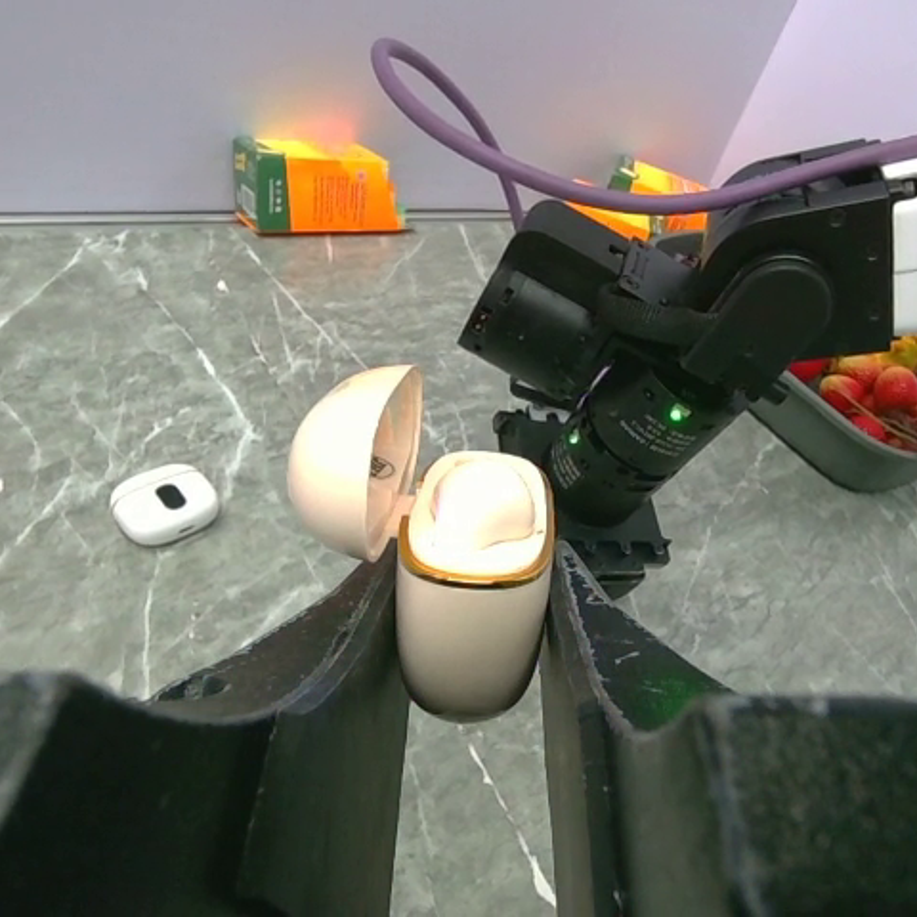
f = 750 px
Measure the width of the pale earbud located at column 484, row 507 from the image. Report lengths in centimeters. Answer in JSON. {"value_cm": 1.5}
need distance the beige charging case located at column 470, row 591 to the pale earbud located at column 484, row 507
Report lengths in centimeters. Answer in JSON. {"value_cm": 1.3}
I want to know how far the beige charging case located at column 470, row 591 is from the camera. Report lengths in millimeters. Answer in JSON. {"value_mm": 98}
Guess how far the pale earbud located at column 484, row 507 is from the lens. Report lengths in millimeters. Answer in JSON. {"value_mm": 105}
